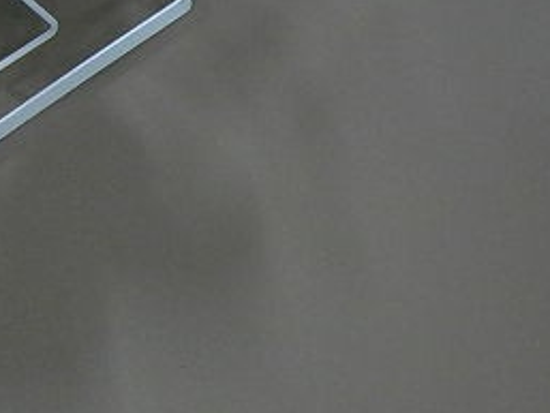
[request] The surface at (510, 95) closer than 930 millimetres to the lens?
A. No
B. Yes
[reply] B
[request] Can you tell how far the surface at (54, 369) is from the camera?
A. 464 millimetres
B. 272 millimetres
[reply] A
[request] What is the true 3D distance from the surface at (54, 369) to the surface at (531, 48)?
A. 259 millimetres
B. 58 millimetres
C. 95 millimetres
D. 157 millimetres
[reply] A
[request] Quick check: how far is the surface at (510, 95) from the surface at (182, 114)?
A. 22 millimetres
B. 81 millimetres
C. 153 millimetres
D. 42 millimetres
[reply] C
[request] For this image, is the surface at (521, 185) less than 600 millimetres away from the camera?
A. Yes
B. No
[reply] A
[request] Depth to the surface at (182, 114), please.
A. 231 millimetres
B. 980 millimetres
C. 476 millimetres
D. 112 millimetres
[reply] C
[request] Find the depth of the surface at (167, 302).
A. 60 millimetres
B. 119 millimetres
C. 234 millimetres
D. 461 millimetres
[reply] D
